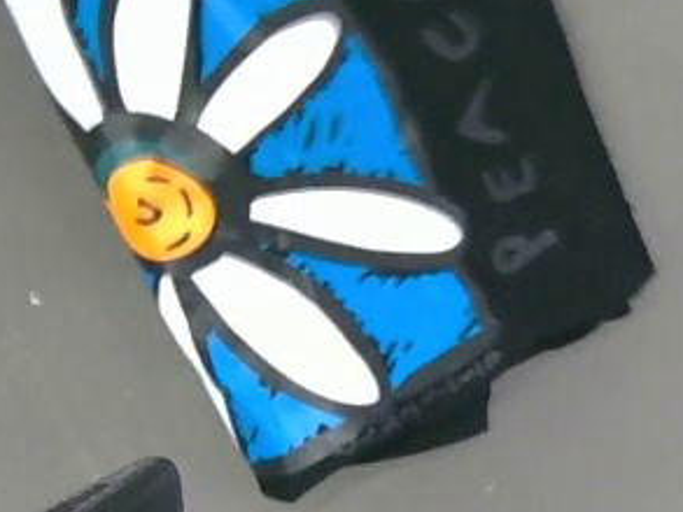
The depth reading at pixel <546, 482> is 16.2 in.
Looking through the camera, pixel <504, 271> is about 14.6 in away.
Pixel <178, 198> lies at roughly 13.1 in from the camera.
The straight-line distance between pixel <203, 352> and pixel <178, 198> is 2.2 in.
